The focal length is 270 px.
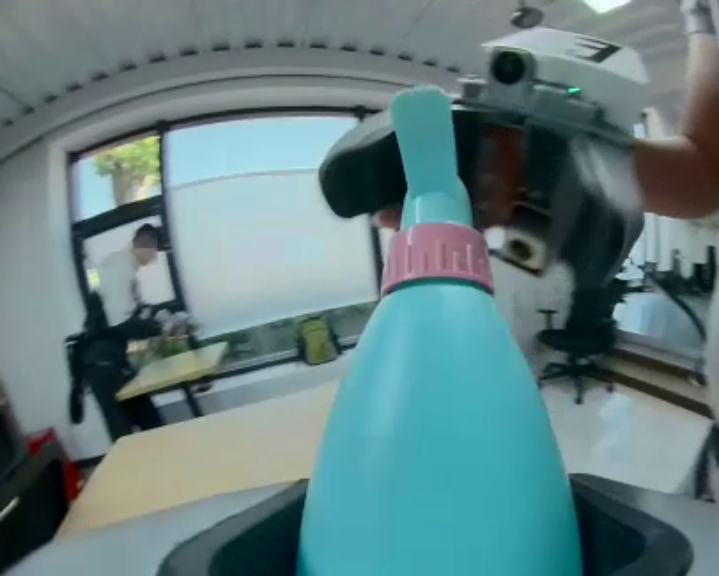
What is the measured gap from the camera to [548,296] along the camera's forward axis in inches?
83.79

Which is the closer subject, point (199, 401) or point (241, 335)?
point (199, 401)

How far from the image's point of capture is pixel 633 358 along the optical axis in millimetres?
1527

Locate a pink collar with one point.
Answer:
(436,256)

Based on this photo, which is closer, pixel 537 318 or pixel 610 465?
pixel 610 465

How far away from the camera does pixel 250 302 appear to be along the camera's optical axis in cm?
230.6

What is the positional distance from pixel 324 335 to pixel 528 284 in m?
1.805

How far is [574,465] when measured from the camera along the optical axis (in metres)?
0.956

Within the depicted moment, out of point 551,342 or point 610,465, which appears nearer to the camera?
point 610,465

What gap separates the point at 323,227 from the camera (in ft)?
7.920

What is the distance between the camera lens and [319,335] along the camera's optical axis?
217.0 cm

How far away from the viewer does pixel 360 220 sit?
2.481 metres

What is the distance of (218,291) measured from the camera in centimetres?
223.5

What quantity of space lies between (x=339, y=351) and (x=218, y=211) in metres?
1.519

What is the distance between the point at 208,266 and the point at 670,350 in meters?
4.122

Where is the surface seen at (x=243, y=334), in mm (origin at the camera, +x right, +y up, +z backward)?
(-1012, -365, -2318)

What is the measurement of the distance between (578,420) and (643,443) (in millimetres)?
482

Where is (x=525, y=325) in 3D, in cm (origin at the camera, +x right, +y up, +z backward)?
(146.1, -28.6, -207.3)
